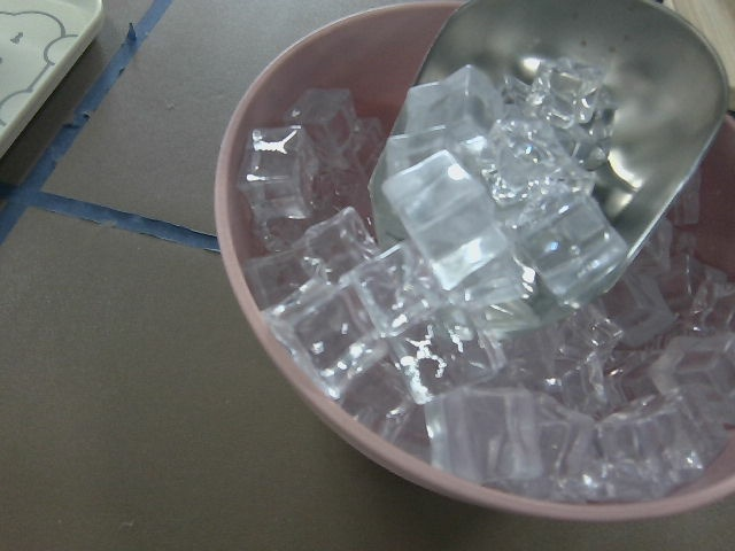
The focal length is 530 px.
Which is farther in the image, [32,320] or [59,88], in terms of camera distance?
[59,88]

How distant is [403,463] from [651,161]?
154 mm

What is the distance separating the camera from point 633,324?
0.659 ft

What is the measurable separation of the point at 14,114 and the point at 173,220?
103 millimetres

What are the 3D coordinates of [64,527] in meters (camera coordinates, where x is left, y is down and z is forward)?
(0.110, 0.091, 0.193)

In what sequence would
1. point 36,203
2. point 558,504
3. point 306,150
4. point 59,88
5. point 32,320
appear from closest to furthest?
point 558,504, point 306,150, point 32,320, point 36,203, point 59,88

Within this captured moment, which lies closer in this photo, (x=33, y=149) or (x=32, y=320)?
(x=32, y=320)

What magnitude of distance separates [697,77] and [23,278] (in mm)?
287

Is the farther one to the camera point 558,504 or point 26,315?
point 26,315

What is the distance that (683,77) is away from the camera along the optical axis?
0.195m

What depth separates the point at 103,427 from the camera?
21.2 centimetres

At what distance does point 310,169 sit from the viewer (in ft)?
0.664

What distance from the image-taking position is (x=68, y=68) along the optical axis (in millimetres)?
301

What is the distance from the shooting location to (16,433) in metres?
0.207

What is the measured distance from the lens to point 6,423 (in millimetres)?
208

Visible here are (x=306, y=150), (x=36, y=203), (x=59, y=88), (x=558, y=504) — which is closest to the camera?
(x=558, y=504)

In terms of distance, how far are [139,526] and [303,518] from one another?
0.198ft

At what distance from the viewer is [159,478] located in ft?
0.676

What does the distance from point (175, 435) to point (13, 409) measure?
64 mm

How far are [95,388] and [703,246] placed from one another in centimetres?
25.5

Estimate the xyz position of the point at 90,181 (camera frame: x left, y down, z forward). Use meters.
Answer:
(0.140, -0.049, 0.270)

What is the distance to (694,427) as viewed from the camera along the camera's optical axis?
163 mm

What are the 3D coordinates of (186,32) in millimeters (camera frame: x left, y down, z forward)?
(114, -155, 336)
